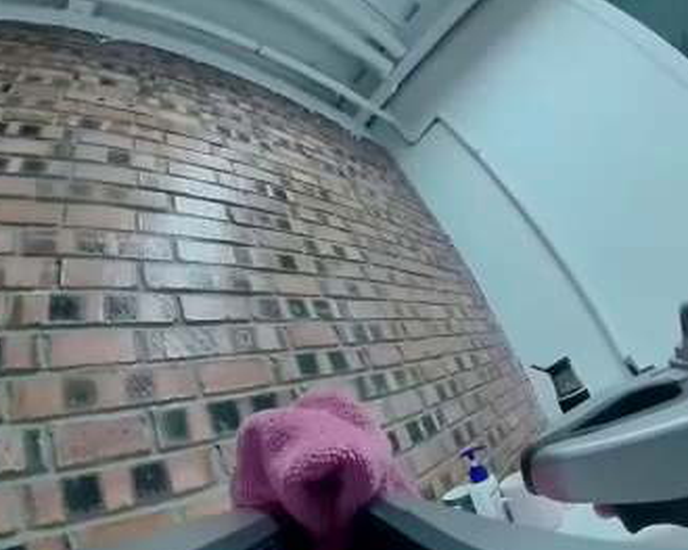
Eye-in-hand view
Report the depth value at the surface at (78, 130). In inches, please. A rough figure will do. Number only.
21
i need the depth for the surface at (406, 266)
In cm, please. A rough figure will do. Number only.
108
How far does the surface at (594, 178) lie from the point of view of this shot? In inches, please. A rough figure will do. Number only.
48
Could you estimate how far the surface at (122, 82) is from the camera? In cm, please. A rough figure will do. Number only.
73
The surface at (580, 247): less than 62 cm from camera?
Nope
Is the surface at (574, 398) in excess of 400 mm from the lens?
Yep
